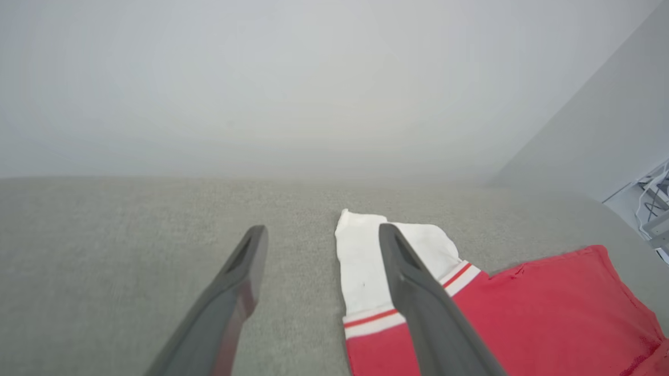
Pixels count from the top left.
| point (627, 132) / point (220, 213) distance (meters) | 0.871 |
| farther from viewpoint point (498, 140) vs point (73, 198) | point (498, 140) |
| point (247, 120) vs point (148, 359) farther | point (247, 120) |
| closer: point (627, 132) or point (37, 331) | point (37, 331) |
